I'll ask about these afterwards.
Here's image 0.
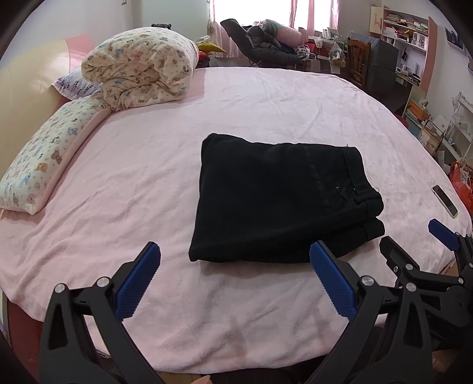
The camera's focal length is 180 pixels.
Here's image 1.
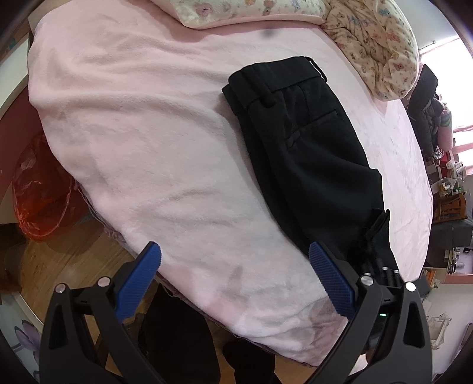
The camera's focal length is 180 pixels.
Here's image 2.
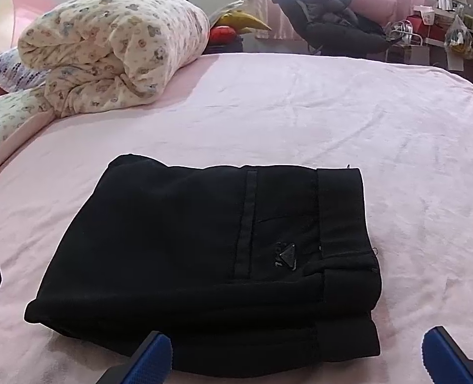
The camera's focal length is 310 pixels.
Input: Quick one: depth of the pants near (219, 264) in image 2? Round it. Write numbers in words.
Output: twenty-one centimetres
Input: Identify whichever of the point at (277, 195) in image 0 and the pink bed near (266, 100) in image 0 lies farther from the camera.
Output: the pink bed near (266, 100) in image 0
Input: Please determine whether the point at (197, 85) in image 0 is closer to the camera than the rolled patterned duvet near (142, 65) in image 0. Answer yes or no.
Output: no
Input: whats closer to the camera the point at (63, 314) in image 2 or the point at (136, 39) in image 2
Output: the point at (63, 314) in image 2
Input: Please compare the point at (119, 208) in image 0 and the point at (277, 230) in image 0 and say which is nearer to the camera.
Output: the point at (277, 230) in image 0
